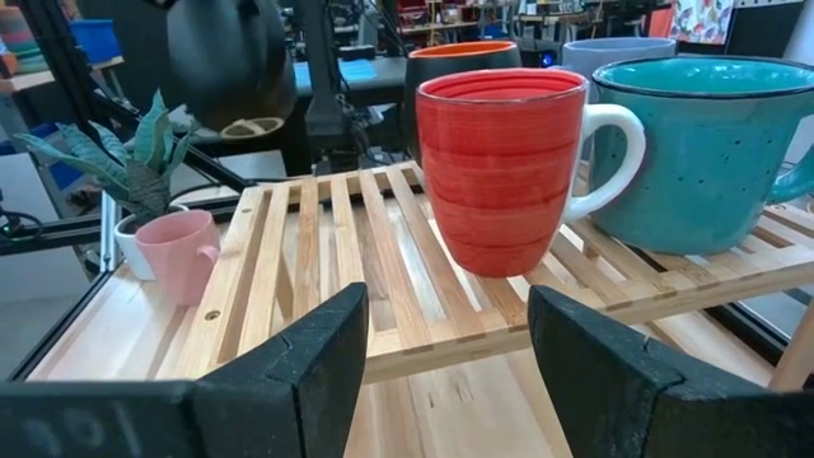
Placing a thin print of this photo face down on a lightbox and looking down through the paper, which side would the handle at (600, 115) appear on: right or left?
Left.
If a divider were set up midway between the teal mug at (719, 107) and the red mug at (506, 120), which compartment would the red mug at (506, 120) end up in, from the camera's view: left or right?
Left.
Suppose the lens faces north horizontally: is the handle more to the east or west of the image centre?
East.
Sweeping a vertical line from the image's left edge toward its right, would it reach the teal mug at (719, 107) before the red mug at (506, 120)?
No.
